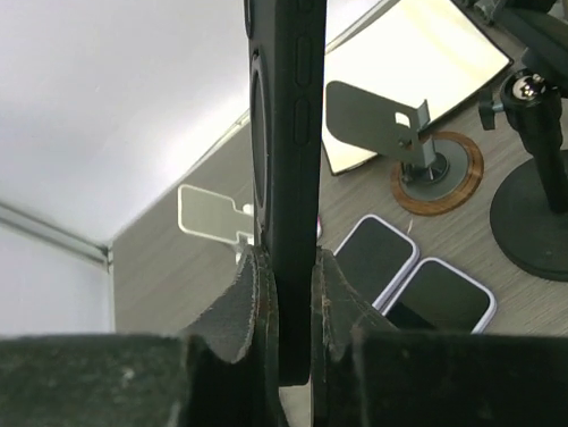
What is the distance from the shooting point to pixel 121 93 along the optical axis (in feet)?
2.109

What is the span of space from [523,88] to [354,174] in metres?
0.285

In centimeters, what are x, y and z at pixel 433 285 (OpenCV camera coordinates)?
(12.9, 6.2, 37.7)

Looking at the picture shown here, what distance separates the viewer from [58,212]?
0.751 meters

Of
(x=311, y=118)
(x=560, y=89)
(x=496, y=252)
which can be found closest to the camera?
(x=311, y=118)

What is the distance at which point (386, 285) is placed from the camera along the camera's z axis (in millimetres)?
405

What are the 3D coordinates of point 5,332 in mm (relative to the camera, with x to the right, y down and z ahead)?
(-363, 154, 597)

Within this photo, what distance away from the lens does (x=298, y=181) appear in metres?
0.112

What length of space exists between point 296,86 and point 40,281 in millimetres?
704

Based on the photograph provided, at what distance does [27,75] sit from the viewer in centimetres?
58.8

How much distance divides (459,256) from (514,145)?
11.6cm

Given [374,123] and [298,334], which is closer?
[298,334]

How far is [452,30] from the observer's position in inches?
19.07

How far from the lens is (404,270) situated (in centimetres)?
40.0

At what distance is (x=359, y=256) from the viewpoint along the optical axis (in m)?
0.436

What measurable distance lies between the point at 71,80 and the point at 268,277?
0.603 meters

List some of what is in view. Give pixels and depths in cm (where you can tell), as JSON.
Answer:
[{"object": "black phone stand", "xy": [562, 195], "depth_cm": 30.9}, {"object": "brown-based stand", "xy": [437, 160]}]
